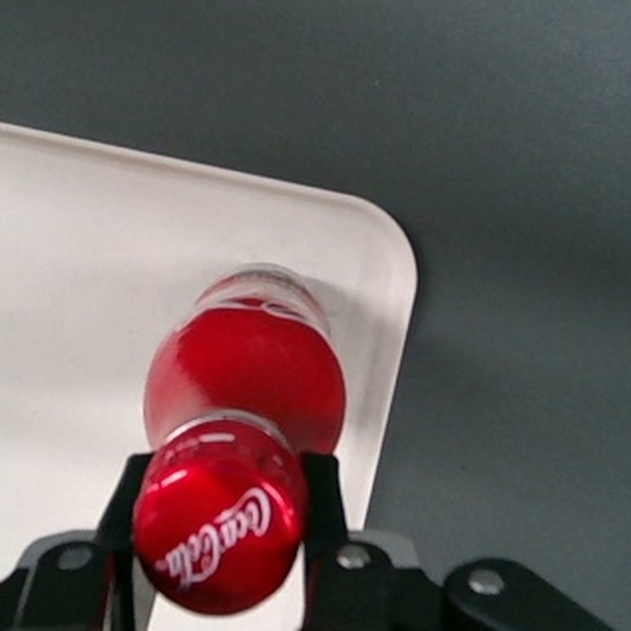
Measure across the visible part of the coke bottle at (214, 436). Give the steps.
True size ≈ 4.2 cm
Edges: (147, 430), (334, 448)
Size in pixels = √((334 - 147)² + (448 - 430)²) = 188 px
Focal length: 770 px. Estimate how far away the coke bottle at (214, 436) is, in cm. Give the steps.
Depth = focal length × true size / size in pixels = 770 × 4.2 / 188 = 17.2 cm
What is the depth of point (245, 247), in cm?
31.9
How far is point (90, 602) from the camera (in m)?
0.10
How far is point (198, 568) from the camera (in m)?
0.12
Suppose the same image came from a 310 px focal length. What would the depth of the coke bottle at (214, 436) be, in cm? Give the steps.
Depth = focal length × true size / size in pixels = 310 × 4.2 / 188 = 6.9 cm
